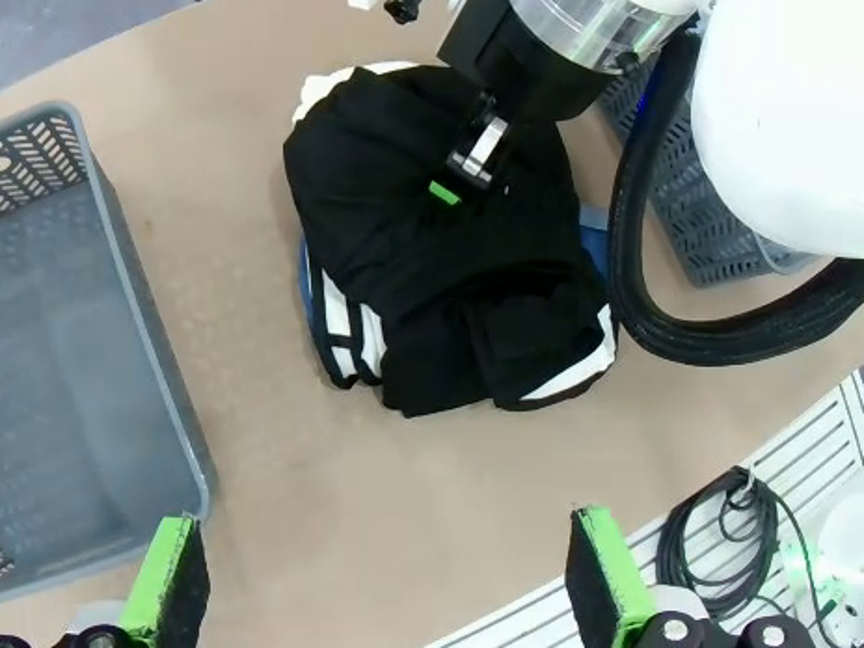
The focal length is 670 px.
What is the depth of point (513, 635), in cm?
64.6
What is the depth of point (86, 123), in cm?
54.2
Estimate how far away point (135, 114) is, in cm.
54.6
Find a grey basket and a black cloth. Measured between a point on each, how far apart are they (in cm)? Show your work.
Grey basket: pixel (34, 429), depth ≈ 49.6 cm
Black cloth: pixel (481, 285), depth ≈ 46.8 cm
Gap across the image ≈ 36.9 cm
Depth gap = 49.6 − 46.8 = 2.8 cm
Total distance = √(gap across the image² + depth gap²) = √(36.9² + 2.8²) = 37.0 cm
